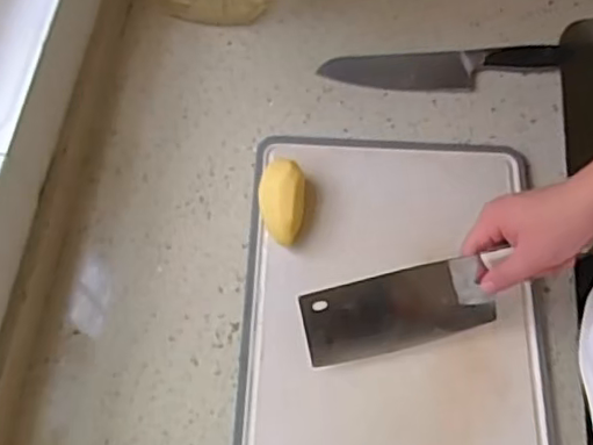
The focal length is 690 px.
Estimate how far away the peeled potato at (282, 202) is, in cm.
70.4
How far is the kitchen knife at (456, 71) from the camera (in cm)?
79.4
